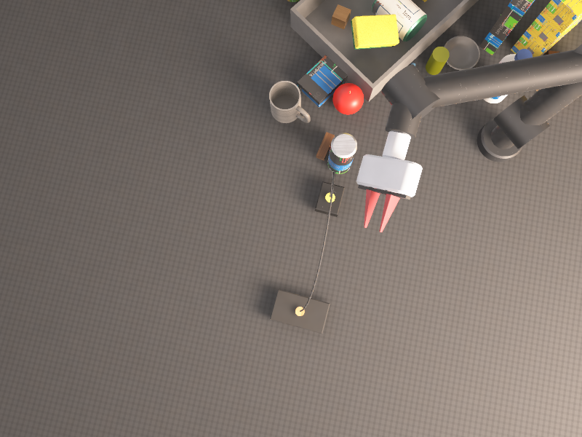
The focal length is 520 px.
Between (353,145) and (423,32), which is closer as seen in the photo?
(353,145)

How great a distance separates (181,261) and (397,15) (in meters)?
0.726

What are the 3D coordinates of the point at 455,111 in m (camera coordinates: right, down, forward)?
(0.376, -0.246, 1.195)

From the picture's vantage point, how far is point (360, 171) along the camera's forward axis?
955 mm

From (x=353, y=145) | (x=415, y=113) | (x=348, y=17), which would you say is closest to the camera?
(x=415, y=113)

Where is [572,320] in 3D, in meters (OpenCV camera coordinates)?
(0.602, 0.218, 1.114)

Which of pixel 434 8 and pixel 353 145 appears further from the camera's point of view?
pixel 434 8

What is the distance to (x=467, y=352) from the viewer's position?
110.6 cm

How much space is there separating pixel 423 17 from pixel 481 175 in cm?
37.4

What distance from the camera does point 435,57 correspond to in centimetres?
114.9

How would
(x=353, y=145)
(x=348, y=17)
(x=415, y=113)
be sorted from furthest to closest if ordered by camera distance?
(x=348, y=17), (x=353, y=145), (x=415, y=113)

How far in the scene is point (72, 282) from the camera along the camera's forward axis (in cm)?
114.3

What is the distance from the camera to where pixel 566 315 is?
1.116 m

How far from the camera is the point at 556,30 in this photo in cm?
106.6

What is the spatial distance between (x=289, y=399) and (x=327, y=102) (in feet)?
2.171

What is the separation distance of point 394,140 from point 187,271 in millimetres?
531

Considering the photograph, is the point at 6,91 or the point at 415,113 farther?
the point at 6,91

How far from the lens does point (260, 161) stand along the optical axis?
118.2 cm

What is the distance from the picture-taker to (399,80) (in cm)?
90.5

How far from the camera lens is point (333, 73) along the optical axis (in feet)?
3.880

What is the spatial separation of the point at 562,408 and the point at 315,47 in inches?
37.33

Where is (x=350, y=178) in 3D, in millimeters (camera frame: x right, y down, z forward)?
(133, -91, 1173)

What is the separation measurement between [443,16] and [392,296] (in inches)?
26.28
